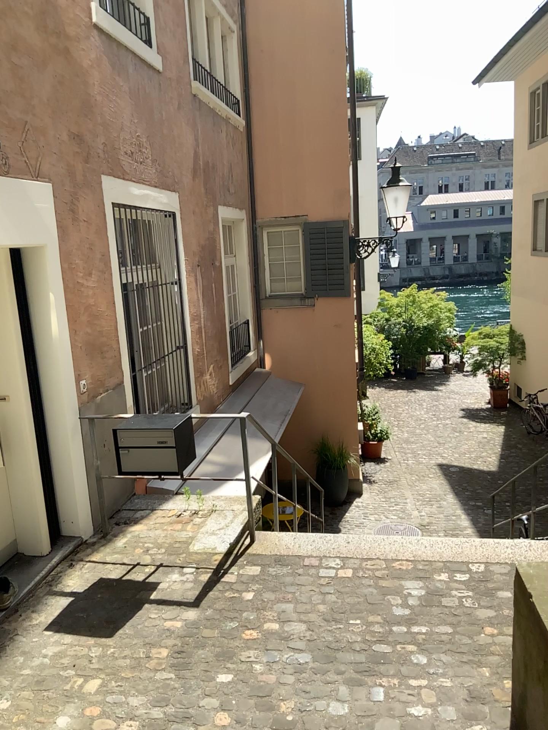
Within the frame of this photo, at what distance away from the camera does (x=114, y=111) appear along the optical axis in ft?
15.6

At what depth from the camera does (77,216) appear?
427 cm

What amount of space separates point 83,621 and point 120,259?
2773 millimetres

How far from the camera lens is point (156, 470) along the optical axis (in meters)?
3.84

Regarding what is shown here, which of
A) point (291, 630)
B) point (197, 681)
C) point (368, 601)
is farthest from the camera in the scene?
point (368, 601)

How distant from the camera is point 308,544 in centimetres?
404

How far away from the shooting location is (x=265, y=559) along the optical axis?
3.85 metres

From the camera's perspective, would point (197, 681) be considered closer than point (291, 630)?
Yes

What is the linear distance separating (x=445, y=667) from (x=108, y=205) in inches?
152

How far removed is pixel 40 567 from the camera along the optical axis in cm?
378

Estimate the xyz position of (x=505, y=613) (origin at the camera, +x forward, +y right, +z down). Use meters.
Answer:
(3.18, 1.21, 1.31)

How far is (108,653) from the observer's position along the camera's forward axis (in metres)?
3.03

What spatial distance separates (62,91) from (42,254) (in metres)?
1.23

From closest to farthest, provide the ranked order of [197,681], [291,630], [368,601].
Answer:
[197,681]
[291,630]
[368,601]

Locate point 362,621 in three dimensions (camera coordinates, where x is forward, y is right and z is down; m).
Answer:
(3.16, 0.45, 1.35)

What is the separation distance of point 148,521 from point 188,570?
0.81m

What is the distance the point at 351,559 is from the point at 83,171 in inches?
127

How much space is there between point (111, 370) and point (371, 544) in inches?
93.9

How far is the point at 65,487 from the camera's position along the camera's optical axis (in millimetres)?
4223

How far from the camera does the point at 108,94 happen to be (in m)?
4.69

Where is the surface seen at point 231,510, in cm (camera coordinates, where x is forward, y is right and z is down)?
(458, -33, 111)

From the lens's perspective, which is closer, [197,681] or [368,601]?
[197,681]
